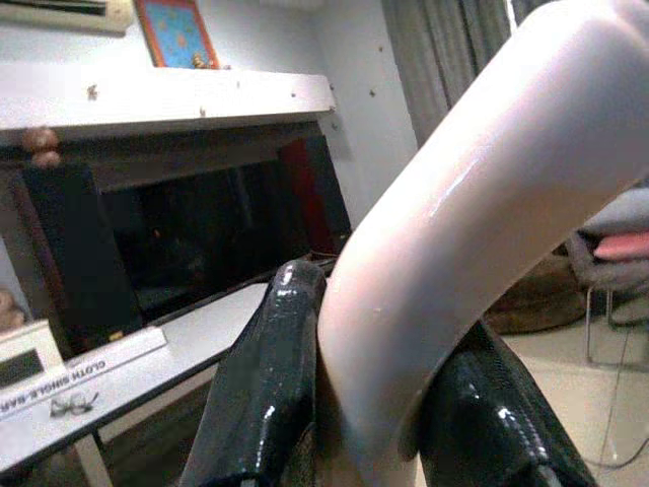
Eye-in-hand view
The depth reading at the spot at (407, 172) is 64 mm.
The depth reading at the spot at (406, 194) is 62 mm.
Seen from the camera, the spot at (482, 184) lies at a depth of 57 mm.
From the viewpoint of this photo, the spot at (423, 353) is 61 mm away.
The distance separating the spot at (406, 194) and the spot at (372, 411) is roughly 34 mm.
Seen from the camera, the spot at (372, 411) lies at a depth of 63 mm.
